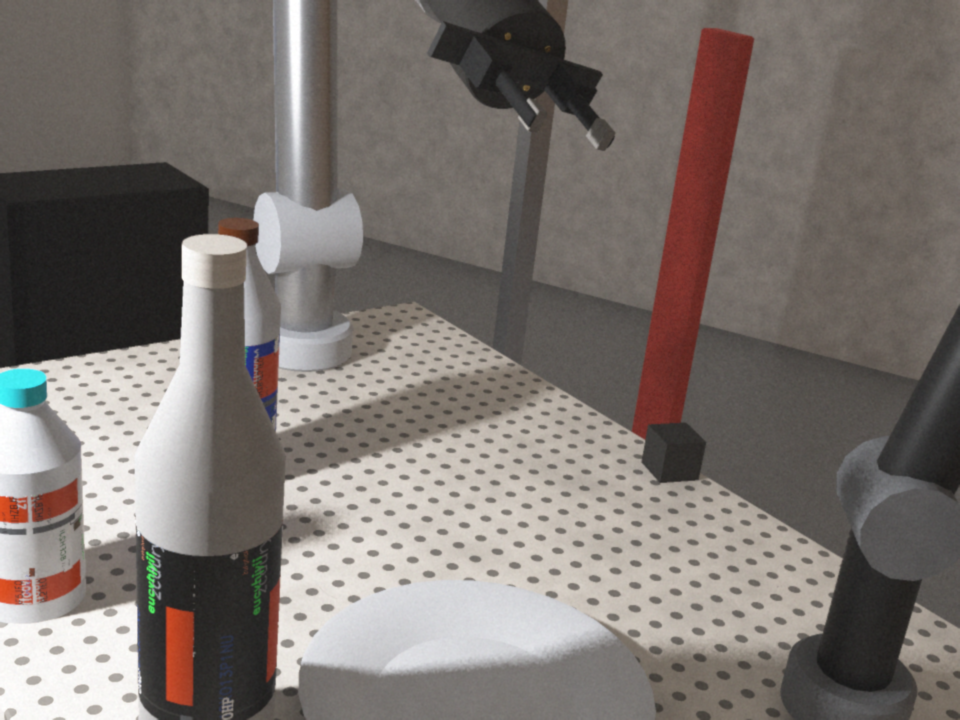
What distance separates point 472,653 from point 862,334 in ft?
10.924

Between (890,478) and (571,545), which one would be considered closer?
(890,478)

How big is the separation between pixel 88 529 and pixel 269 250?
0.360m

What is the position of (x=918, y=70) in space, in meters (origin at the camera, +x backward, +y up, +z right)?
(-3.518, 0.869, 1.316)

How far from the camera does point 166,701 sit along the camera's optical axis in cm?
62.4

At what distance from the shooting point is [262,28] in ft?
14.743

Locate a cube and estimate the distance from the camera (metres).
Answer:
(673, 452), 1.014 metres

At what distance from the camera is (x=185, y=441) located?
572 mm

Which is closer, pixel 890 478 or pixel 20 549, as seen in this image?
pixel 890 478

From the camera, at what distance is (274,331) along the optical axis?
901mm

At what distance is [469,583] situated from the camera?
2.696 ft

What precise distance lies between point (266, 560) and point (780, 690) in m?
0.364

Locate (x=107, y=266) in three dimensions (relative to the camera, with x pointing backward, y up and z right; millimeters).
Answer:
(-2707, 216, -860)

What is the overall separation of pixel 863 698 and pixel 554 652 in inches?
7.68

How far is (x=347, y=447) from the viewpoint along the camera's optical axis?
102.3 cm

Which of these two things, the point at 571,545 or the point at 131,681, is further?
the point at 571,545

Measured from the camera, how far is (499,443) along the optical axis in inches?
41.76

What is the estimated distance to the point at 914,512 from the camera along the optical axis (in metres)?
0.666
